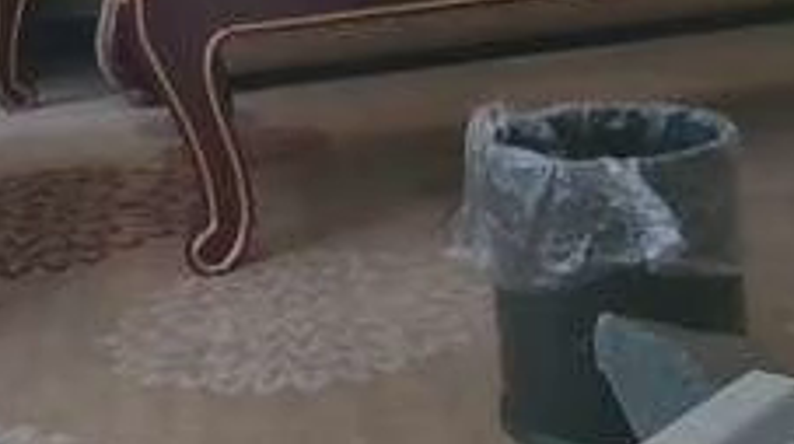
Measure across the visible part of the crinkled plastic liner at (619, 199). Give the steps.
Actual span ≈ 22.1 cm
Edge pixels: (466, 199), (736, 199)
Apparent span = 736 − 466 = 270 px
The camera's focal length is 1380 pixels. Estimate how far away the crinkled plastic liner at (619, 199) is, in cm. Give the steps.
Depth = focal length × actual span / apparent span = 1380 × 22.1 / 270 = 113.0 cm
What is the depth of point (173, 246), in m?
1.90
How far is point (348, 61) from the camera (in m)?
2.91
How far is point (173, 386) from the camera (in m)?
1.43
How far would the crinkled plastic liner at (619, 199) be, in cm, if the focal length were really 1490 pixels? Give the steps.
Depth = focal length × actual span / apparent span = 1490 × 22.1 / 270 = 122.0 cm
